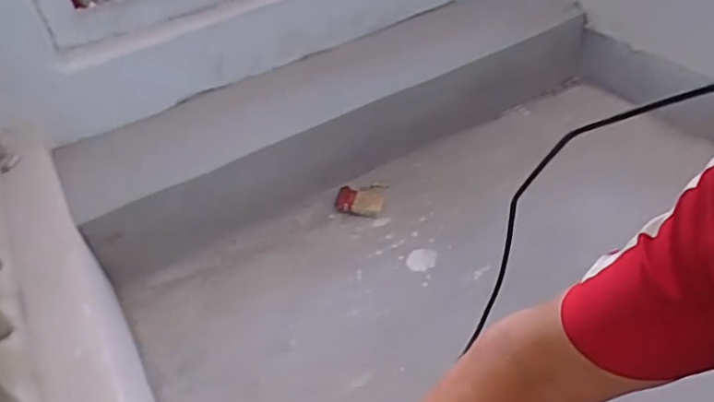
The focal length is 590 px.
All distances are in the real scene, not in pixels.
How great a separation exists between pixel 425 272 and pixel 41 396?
0.662m

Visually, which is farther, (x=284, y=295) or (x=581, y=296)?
(x=284, y=295)

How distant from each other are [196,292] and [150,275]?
0.098 meters

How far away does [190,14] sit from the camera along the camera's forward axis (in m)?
1.288

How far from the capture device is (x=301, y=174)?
3.979 ft

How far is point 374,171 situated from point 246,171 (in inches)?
11.91

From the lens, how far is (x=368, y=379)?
93.6 cm

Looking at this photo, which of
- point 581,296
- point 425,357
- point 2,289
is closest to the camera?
point 581,296

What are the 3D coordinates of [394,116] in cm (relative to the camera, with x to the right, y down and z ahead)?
(8.0, -18.1, 126.7)

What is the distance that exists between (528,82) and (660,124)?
1.069 feet

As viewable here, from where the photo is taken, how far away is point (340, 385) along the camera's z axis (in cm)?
93.1

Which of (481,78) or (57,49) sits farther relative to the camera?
(481,78)

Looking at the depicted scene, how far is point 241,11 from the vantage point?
4.289ft

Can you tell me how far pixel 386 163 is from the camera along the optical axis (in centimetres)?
132.2

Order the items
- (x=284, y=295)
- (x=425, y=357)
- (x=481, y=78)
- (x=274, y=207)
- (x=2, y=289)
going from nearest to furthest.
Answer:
(x=2, y=289), (x=425, y=357), (x=284, y=295), (x=274, y=207), (x=481, y=78)

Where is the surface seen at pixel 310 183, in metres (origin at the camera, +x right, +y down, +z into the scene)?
(-0.098, -0.036, 1.235)

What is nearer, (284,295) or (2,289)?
(2,289)

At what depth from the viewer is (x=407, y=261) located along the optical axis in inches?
43.85

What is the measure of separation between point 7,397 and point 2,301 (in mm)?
174

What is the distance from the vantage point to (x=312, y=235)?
118.2cm

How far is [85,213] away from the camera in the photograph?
152.8cm

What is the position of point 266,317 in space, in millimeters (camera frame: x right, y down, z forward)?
(-156, 201, 1013)

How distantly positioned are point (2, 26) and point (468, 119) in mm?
1015
